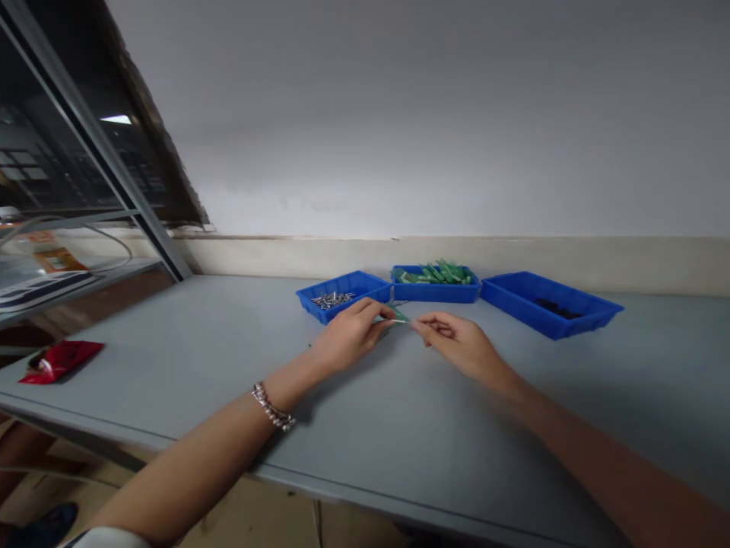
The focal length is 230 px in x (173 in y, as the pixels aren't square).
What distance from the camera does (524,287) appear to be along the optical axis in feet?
1.42

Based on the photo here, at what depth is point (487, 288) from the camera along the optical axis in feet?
1.41

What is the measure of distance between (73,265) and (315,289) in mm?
608

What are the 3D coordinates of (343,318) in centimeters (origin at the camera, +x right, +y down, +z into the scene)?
(-2.5, 6.3, 25.5)

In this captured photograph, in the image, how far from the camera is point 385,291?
41.6cm

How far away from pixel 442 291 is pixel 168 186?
0.66 meters

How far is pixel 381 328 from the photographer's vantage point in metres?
0.28

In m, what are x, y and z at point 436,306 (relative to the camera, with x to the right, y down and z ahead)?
(0.125, 0.077, 0.431)

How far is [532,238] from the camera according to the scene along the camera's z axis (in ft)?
1.42

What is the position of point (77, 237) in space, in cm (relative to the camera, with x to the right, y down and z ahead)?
(-92.4, -15.4, 67.6)

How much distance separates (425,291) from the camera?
1.383 feet

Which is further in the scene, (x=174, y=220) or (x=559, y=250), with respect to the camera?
(x=174, y=220)

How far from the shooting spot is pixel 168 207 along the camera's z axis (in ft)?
1.76

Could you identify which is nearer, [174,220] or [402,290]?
[402,290]

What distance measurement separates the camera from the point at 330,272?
0.55 m

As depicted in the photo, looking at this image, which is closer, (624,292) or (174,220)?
(624,292)

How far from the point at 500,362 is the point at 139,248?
912 millimetres

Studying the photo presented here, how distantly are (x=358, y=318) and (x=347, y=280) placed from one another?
0.22m

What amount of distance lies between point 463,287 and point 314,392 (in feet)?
1.00

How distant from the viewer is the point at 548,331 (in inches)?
13.57

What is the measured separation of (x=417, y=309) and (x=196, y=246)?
1.892ft
